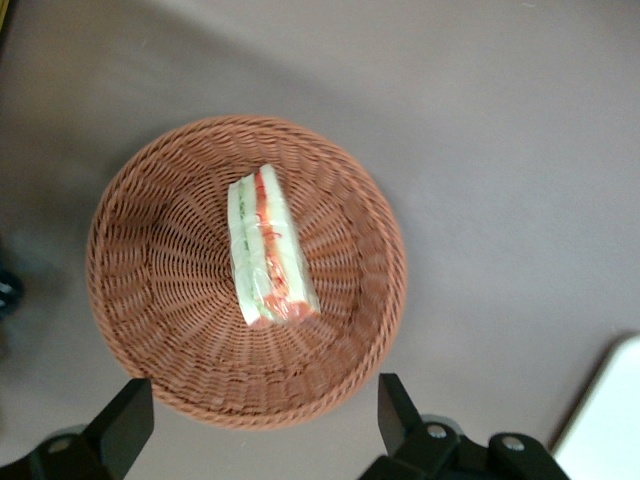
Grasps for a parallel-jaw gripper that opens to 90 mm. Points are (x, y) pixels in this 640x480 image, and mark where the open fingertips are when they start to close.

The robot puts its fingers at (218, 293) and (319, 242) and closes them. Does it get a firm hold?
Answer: Yes

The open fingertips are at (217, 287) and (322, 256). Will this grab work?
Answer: Yes

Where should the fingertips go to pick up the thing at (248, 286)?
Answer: [[219, 288], [318, 248]]

